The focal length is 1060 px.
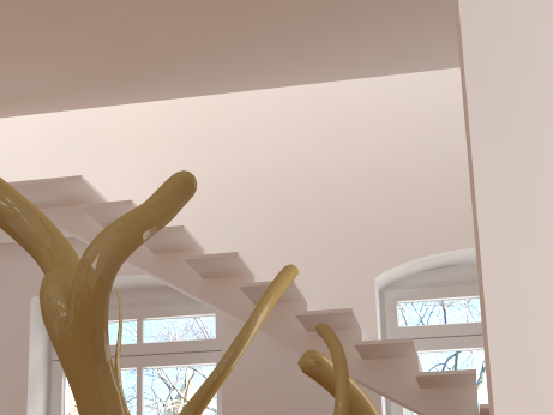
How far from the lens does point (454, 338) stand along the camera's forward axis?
6.80 metres

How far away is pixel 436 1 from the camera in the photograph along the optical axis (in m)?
5.00

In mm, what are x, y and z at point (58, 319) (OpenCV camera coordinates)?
(-67, 34, 323)

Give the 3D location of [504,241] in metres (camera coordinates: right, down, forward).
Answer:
(0.55, 0.08, 2.58)

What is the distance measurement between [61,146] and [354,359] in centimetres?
274

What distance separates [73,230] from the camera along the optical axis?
640cm

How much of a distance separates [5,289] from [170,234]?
1783mm

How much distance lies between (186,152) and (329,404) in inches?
76.8

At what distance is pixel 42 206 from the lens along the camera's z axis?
645 cm

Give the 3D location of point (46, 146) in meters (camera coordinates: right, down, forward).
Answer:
(-1.60, -0.42, 7.37)

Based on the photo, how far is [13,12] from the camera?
16.2 feet

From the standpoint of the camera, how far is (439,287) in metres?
6.92

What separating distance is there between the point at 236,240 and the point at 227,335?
63cm

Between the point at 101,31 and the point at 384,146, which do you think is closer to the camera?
the point at 101,31

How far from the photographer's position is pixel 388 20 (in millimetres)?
5162

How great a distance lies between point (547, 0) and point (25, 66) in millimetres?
3378

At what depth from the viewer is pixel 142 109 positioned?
288 inches

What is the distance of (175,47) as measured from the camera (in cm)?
534

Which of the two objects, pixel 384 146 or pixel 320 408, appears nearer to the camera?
pixel 320 408

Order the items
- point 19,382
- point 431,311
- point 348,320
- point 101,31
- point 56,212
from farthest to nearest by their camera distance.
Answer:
1. point 431,311
2. point 19,382
3. point 56,212
4. point 348,320
5. point 101,31

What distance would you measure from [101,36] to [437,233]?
2.58 m

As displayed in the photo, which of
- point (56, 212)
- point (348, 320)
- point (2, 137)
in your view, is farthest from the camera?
point (2, 137)

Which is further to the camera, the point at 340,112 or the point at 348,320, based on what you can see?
the point at 340,112
